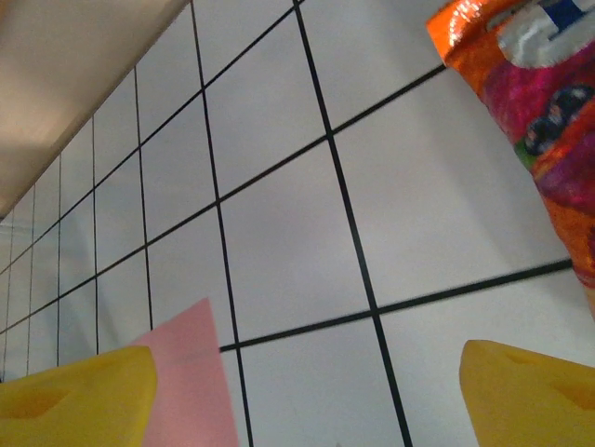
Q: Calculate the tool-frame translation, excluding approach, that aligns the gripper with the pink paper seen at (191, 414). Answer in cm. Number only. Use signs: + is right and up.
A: -7.6, -15.6
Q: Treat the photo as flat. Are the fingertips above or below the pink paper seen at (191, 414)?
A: above
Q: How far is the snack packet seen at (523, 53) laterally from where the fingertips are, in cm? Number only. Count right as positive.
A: 7.6
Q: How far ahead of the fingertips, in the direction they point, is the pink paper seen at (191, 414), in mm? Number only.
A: 100
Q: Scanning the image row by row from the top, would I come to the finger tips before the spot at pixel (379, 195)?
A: no
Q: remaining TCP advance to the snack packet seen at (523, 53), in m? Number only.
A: 0.072
